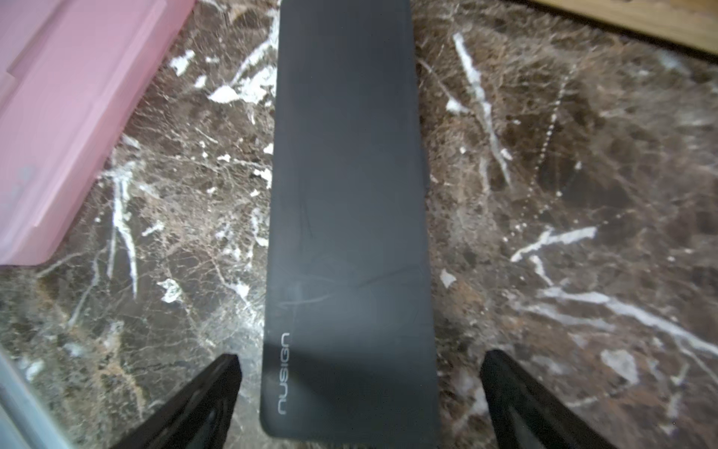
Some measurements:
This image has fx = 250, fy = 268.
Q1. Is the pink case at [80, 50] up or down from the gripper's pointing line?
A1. up

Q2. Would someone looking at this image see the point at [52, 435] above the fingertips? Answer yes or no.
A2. no

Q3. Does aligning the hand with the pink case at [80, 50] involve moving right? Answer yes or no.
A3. no

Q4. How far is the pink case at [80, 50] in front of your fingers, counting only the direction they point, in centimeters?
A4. about 13.1 cm

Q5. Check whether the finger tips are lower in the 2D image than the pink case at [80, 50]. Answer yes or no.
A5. yes

